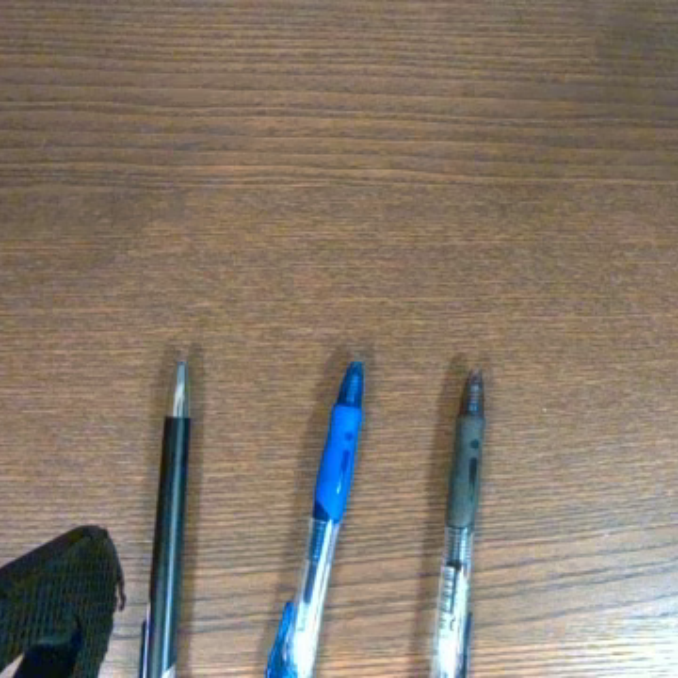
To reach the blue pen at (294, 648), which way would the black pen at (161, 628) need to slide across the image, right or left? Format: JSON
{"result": "right"}

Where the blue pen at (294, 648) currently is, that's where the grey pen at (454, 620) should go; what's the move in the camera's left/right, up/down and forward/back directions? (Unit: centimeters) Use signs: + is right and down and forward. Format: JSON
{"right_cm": -5.7, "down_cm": 0.8, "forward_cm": -0.5}

